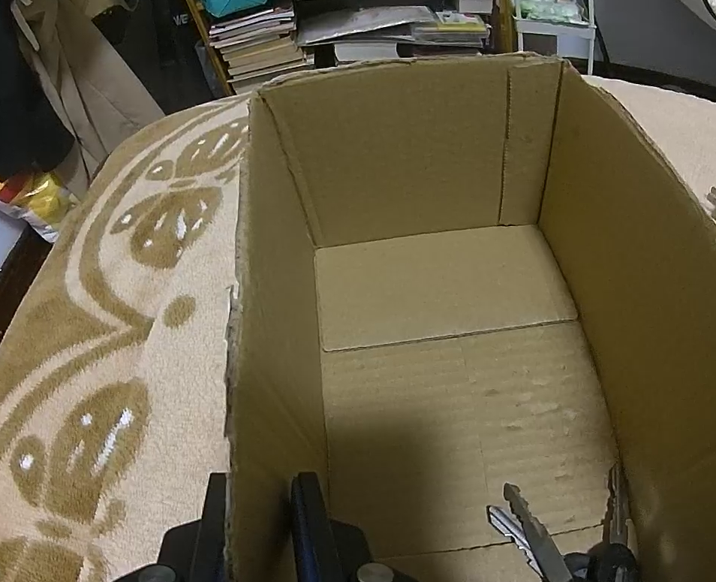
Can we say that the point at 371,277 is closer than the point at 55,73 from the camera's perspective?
Yes

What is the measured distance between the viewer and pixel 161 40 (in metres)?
0.950

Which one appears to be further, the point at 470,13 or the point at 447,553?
the point at 470,13

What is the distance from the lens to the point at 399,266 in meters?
0.257

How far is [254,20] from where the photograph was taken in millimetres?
884

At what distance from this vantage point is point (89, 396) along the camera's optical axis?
250mm

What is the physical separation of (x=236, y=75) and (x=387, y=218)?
91.7cm

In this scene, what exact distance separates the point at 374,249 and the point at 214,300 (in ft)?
0.336

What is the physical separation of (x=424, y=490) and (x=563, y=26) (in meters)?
1.074

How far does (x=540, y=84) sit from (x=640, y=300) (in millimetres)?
105

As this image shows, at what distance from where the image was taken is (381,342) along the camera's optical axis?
22.9 cm

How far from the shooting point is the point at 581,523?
6.45 inches

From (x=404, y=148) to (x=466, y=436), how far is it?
136 millimetres

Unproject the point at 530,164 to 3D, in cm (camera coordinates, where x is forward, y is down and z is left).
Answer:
(23.2, -7.0, -9.4)

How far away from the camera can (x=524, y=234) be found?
0.266 m

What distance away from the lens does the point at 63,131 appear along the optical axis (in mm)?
836

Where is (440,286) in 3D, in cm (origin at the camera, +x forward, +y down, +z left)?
(24.7, -0.3, -4.5)

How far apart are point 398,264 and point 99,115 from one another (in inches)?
37.83

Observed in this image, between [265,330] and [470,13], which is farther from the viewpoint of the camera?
[470,13]

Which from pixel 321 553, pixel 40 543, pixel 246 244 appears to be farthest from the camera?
pixel 40 543

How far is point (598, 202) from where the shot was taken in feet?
0.616

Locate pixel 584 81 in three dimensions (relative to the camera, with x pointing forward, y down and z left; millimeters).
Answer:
(172, -94, -103)

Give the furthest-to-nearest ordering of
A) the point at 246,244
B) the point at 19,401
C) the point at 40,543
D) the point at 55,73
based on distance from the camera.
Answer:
1. the point at 55,73
2. the point at 19,401
3. the point at 40,543
4. the point at 246,244
